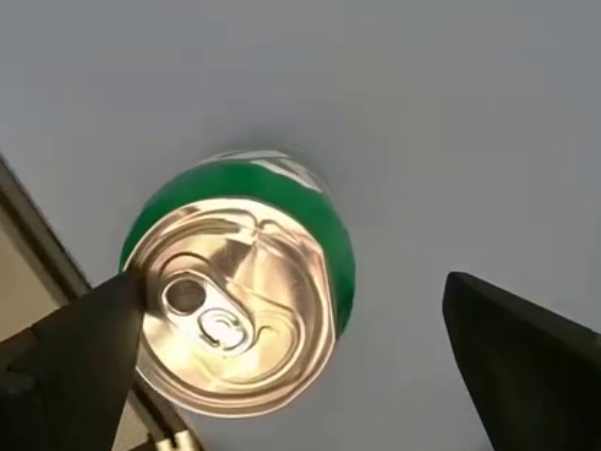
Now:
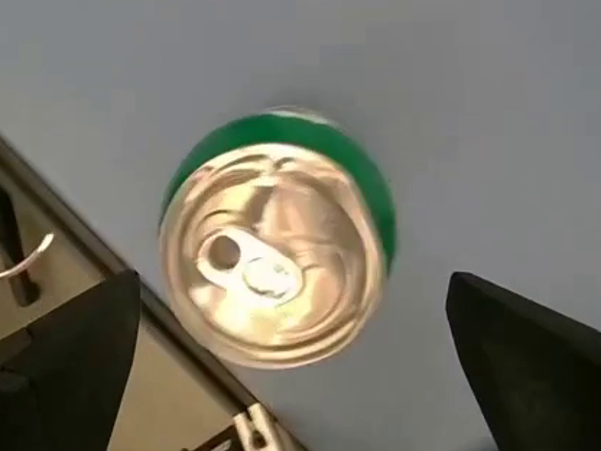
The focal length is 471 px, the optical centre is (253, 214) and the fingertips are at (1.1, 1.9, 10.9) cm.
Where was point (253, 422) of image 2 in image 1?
[178, 450]
